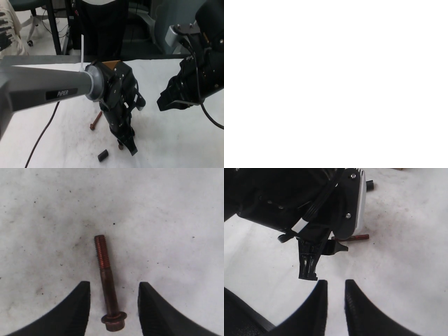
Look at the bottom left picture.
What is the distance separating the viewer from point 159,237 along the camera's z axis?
0.491ft

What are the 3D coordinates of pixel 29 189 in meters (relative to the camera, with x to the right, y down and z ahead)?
(-0.066, -0.044, 0.141)

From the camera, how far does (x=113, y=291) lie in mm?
137

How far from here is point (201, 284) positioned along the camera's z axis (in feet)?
0.501

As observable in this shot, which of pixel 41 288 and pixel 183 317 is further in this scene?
pixel 41 288

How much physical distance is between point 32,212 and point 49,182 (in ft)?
0.092

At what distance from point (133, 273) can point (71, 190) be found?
0.087 metres

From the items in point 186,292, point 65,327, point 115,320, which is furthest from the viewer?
point 186,292

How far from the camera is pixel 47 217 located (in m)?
0.142

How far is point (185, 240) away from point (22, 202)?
0.458 feet

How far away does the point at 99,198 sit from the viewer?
145 mm

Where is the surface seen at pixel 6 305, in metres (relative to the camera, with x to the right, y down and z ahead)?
(-0.084, 0.048, 0.138)

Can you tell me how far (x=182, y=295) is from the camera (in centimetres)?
15.1

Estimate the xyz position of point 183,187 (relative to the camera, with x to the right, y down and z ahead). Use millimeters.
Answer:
(62, -49, 152)

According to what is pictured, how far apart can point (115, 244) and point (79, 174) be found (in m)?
0.065

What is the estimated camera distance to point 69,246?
143 mm

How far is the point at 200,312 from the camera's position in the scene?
0.500ft

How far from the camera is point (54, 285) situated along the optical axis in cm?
14.2

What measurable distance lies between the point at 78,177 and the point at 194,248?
0.117m

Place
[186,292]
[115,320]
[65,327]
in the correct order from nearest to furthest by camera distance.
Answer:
[65,327] < [115,320] < [186,292]

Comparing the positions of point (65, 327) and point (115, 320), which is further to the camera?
point (115, 320)
